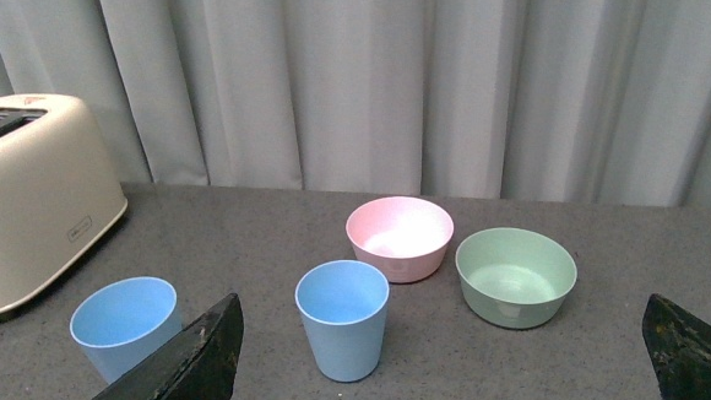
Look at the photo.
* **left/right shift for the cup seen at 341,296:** left: 5.6 centimeters
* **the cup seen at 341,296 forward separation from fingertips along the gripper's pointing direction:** 26.6 centimeters
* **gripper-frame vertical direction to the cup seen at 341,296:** down
